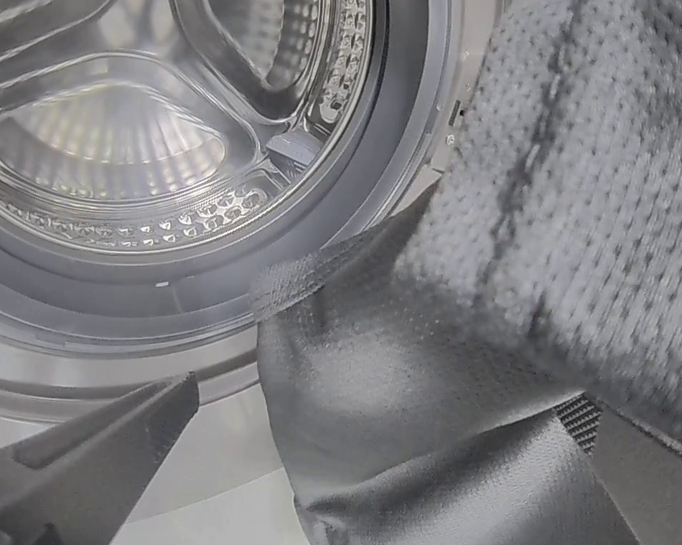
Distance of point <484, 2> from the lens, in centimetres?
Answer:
About 19.7 centimetres.
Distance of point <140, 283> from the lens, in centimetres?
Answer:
About 25.0 centimetres.
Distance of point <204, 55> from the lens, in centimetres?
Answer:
About 37.7 centimetres.
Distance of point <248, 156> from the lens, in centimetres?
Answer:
About 50.3 centimetres.
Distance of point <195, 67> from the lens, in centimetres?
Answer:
About 38.2 centimetres.
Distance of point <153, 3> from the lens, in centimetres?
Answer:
About 30.4 centimetres.
